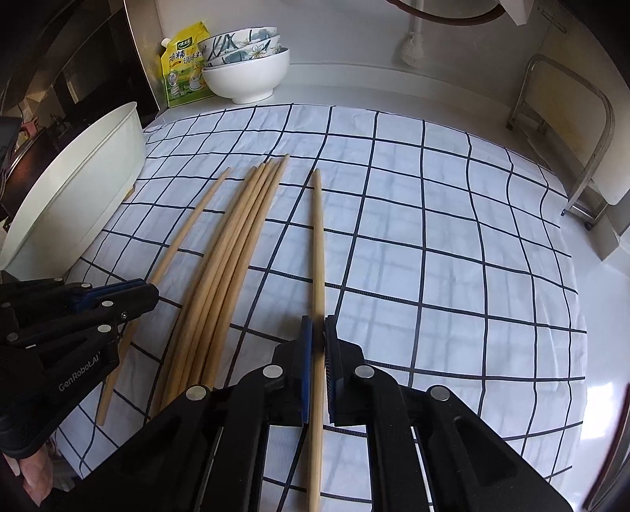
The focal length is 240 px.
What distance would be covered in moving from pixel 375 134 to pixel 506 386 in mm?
231

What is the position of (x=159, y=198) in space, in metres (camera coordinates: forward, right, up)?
(0.192, -0.152, 0.068)

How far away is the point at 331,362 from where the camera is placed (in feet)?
0.263

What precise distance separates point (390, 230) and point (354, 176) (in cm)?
6.1

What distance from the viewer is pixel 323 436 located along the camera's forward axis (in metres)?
0.099

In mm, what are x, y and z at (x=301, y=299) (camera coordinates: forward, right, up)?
(137, -8, -17)

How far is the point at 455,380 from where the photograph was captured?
0.349 ft

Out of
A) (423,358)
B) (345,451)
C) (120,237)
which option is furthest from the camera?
(120,237)

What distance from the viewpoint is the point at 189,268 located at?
150 mm

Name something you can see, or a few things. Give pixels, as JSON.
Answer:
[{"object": "outer wall", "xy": [79, 189]}]

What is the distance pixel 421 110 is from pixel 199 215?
31.8 cm

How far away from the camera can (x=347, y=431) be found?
0.328 ft

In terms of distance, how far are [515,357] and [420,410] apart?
103mm

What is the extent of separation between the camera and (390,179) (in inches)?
7.23

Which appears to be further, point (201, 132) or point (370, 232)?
point (201, 132)

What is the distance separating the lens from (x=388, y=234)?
156 millimetres

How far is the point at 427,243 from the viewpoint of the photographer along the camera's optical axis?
0.151 metres

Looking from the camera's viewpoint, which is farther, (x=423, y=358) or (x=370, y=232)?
(x=370, y=232)
